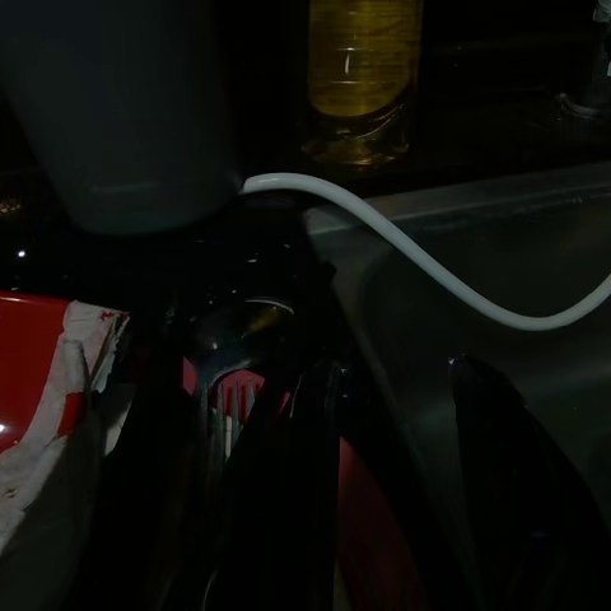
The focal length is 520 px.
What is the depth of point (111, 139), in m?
0.247
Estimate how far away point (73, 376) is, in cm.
13.4
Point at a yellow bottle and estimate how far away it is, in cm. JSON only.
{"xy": [364, 41], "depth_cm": 32.6}
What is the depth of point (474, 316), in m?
0.394
